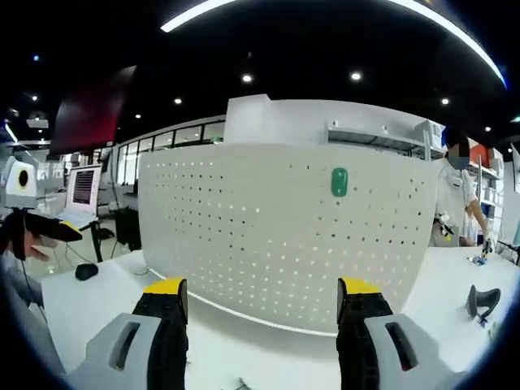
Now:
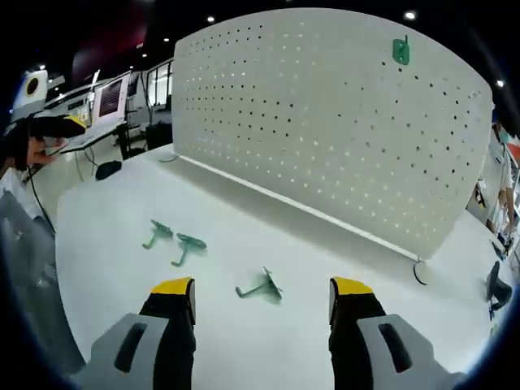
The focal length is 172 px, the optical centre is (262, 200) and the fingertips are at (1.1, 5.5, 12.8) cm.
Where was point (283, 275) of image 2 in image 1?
[253, 378]
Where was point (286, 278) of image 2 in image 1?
[256, 380]
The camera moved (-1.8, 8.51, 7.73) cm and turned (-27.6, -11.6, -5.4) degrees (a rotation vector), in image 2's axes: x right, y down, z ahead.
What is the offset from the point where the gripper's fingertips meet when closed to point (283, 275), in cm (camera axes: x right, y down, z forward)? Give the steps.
In image 1: (253, 378)
Lens distortion: too large to triangulate
Estimated depth ≈ 19.8 cm
Right of the camera ≈ 2.6 cm
Down from the camera ≈ 9.3 cm
From the fingertips = (right, down, depth) − fingertips = (2.6, 9.3, 19.8) − (1.1, 5.5, 12.8) = (1.5, 3.8, 7.0) cm
Would the fingertips close on that exact spot? no
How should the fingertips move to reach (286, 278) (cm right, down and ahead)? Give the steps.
In image 1: (256, 380)
Lens distortion: too large to triangulate
Estimated depth ≈ 19.5 cm
Right of the camera ≈ 2.9 cm
Down from the camera ≈ 9.5 cm
From the fingertips = (right, down, depth) − fingertips = (2.9, 9.5, 19.5) − (1.1, 5.5, 12.8) = (1.8, 4.0, 6.7) cm
Would the fingertips close on that exact spot? no
